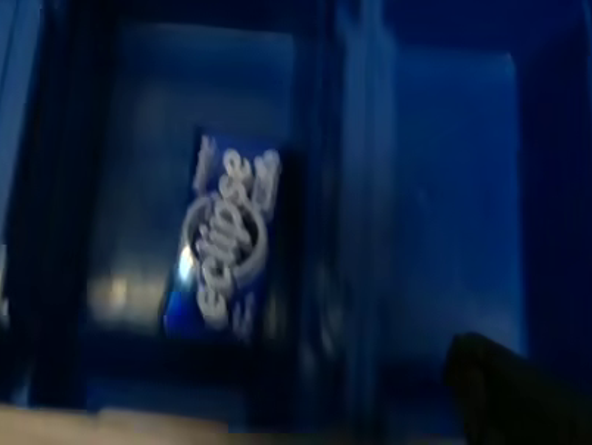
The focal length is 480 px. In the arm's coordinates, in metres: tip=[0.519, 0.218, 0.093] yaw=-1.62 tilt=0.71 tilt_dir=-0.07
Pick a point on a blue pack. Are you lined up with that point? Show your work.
Blue pack: at (226, 232)
Going straight down, the gripper lands at: (222, 315)
Error right in the picture ≈ 0.001 m
Error up in the picture ≈ 0.030 m
Picture right, in the arm's axes = (cos(yaw), sin(yaw)) = (cos(-1.62), sin(-1.62)) = (-0.049, -0.999)
Picture up, in the arm's axes = (-sin(yaw), cos(yaw)) = (0.999, -0.049)
Move = error right · picture right + error up · picture up = 0.001 · (-0.049, -0.999) + 0.030 · (0.999, -0.049) = (0.030, -0.002) m
Goal = tip + move = (0.519, 0.218) + (0.030, -0.002) = (0.549, 0.216) m
Distance to move = √(0.030² + (-0.002)²) = 0.030 m
Lined up (within 0.02 m)? 0.030 ≥ 0.02, so no
